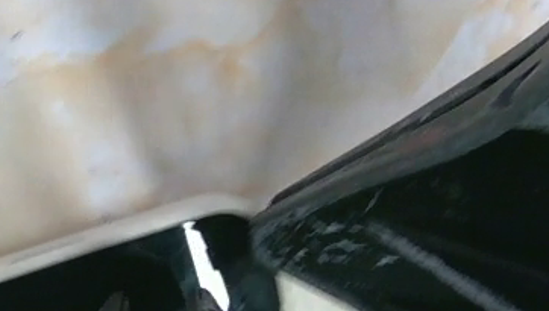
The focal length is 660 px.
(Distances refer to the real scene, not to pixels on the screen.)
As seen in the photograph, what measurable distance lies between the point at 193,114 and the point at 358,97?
0.046 meters

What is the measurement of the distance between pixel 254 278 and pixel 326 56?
6.0 centimetres

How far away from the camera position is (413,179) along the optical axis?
0.119 metres

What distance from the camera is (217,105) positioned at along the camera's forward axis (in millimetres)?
165

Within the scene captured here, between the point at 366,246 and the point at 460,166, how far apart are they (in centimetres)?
3.2

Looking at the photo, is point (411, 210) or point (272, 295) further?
point (272, 295)

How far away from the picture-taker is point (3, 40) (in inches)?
5.58

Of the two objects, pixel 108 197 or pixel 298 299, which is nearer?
pixel 108 197

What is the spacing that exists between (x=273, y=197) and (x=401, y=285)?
0.134ft

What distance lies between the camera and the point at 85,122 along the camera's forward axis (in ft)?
0.496

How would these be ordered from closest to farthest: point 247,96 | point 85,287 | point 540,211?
1. point 540,211
2. point 85,287
3. point 247,96

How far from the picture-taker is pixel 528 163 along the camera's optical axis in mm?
101

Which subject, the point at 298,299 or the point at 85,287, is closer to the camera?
the point at 85,287

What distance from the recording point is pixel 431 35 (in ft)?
0.621

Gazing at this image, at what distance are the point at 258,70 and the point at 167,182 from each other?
36 millimetres

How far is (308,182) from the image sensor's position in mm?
148

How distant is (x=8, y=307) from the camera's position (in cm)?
13.9

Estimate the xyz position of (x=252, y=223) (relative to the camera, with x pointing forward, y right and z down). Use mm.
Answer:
(157, -6, 16)

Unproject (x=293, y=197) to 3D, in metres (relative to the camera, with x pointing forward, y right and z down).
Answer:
(0.145, 0.004, 0.009)

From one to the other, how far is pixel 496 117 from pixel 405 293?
47 mm

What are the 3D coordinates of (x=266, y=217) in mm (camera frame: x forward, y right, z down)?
(150, -2, 14)

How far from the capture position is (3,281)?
0.459ft

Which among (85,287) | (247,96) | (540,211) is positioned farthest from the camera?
(247,96)
